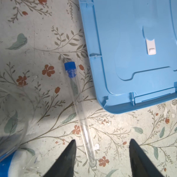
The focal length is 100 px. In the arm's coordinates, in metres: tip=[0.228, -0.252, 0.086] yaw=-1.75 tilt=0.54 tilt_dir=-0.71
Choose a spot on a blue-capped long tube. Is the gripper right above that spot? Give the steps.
Blue-capped long tube: at (79, 107)
Spot straight below the gripper: (88, 121)
Offset right in the image ≈ -0.014 m
Offset up in the image ≈ 0.023 m
Image right, in the arm's axes = (cos(yaw), sin(yaw)) = (cos(-1.75), sin(-1.75)) = (-0.178, -0.984)
Image up, in the arm's axes = (-sin(yaw), cos(yaw)) = (0.984, -0.178)
Move = offset right × image right + offset up × image up = -0.014 × (-0.178, -0.984) + 0.023 × (0.984, -0.178) = (0.025, 0.010) m
New position = tip + move = (0.228, -0.252) + (0.025, 0.010) = (0.253, -0.242) m
Distance to move = √(0.025² + 0.010²) = 0.027 m
Lined up (within 0.02 m)? 0.027 ≥ 0.02, so no
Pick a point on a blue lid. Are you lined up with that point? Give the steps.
Blue lid: at (144, 61)
Spot straight below the gripper: (88, 121)
Offset right in the image ≈ 0.104 m
Offset up in the image ≈ 0.097 m
Image right, in the arm's axes = (cos(yaw), sin(yaw)) = (cos(-1.75), sin(-1.75)) = (-0.178, -0.984)
Image up, in the arm's axes = (-sin(yaw), cos(yaw)) = (0.984, -0.178)
Move = offset right × image right + offset up × image up = 0.104 × (-0.178, -0.984) + 0.097 × (0.984, -0.178) = (0.077, -0.120) m
New position = tip + move = (0.228, -0.252) + (0.077, -0.120) = (0.305, -0.372) m
Distance to move = √(0.077² + (-0.120)²) = 0.143 m
Lined up (within 0.02 m)? 0.143 ≥ 0.02, so no
